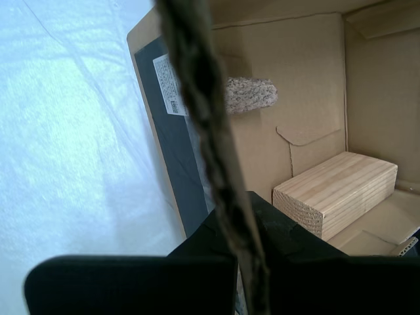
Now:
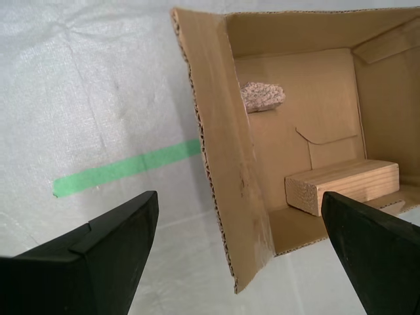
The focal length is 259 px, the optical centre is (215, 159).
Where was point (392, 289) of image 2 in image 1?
on the gripper
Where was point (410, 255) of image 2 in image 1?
on the gripper
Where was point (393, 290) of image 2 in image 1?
on the gripper
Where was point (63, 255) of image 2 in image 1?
on the gripper
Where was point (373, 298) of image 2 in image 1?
on the gripper
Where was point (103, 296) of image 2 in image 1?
on the gripper
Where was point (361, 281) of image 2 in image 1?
on the gripper
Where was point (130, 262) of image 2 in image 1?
on the gripper
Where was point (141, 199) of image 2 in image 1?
on the gripper
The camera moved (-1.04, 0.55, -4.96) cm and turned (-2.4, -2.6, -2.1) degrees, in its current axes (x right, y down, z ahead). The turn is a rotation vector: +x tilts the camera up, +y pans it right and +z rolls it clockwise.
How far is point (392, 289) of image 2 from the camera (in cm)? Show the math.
Match in image 1: it moves with the camera, so can't triangulate
Depth ≈ 6.9 cm
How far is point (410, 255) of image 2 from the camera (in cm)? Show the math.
Match in image 1: it moves with the camera, so can't triangulate
Depth ≈ 6.3 cm
